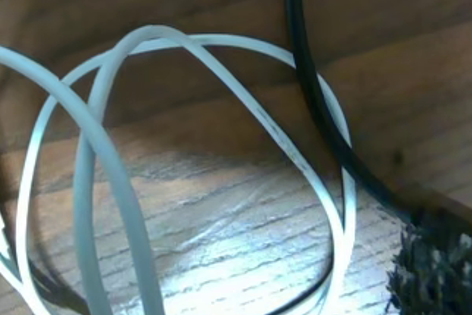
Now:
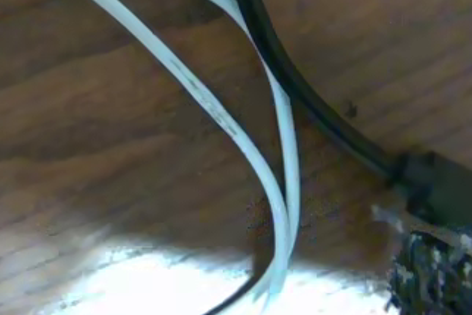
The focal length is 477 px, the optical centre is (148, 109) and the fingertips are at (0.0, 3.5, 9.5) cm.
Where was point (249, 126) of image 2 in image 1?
[316, 165]
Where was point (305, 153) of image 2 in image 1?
[358, 190]
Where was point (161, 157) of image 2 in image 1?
[245, 184]
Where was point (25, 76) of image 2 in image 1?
[145, 116]
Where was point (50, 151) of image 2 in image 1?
[159, 174]
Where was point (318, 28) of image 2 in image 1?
[374, 93]
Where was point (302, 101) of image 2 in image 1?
[344, 156]
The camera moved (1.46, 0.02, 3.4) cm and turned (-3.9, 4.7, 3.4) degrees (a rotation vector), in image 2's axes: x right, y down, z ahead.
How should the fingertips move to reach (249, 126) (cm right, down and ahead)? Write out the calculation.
Same point in image 1: (316, 165)
Lens distortion: small
Without the rotation = (316, 165) rotated by (3.9, -4.7, -3.4) degrees = (274, 123)
Shift in x = 274 - 249 = 25 px
Pixels from centre = 274 - 148 = 126 px
Depth = (focal length · move right - pixels from centre · move ahead) / shift = (477 · 1.46 - 126 · 3.4) / 25 = (696.42 - 428.4) / 25 = 268.02 / 25 = 10.7 cm
Right of the camera = (x - centre x) · depth / focal length = (249 - 148) · 10.7 / 477 = 2.3 cm
Down from the camera = (y - centre y) · depth / focal length = (126 - 109) · 10.7 / 477 = 0.4 cm
Offset = (right, down, depth) - fingertips = (2.3, 0.4, 10.7) - (0.0, 3.5, 9.5) = (2.3, -3.1, 1.2) cm
Is that point where the fingertips would close? no
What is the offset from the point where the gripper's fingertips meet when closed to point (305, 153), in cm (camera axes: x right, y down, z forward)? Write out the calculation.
Same point in image 1: (358, 190)
Lens distortion: small, but the shift is too small to rely on once the turn is undone
Depth ≈ 10.1 cm
Right of the camera = (x - centre x) · depth / focal length = (305 - 148) · 10.1 / 477 = 3.3 cm
Down from the camera = (y - centre y) · depth / focal length = (153 - 109) · 10.1 / 477 = 0.9 cm
Offset = (right, down, depth) - fingertips = (3.3, 0.9, 10.1) - (0.0, 3.5, 9.5) = (3.3, -2.6, 0.6) cm
Is that point where the fingertips would close? no
